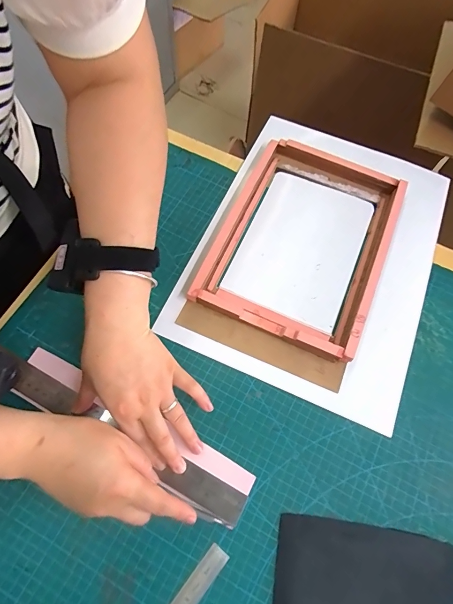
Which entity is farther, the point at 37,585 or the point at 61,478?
the point at 37,585

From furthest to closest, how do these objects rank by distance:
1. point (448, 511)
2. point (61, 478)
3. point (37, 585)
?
point (448, 511) > point (37, 585) > point (61, 478)

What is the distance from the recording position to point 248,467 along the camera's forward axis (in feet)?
1.224

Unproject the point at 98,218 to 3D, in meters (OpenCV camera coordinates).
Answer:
(-0.107, -0.070, 0.301)

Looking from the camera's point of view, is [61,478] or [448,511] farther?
[448,511]

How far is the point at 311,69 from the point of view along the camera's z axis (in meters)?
0.954

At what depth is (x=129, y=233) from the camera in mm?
303

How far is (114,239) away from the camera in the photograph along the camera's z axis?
30.2 cm

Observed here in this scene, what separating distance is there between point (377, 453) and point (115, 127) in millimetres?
402

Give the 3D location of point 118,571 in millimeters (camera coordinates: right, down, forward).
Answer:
(-101, 251, 334)

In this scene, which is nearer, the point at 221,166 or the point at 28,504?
the point at 28,504

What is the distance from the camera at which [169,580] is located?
1.090ft

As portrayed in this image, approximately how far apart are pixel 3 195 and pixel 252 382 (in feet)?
1.099

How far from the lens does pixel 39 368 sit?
0.398 meters

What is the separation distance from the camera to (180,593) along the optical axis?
329 mm

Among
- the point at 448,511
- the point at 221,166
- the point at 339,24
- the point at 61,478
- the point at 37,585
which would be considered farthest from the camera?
the point at 339,24

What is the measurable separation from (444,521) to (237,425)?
0.227 m

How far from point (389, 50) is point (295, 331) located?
1.160 metres

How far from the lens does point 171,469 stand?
361 mm

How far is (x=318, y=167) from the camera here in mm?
533

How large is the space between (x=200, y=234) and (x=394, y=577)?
42.9cm

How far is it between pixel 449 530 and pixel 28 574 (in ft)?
1.332

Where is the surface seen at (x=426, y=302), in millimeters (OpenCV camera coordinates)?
(257, 0, 460)
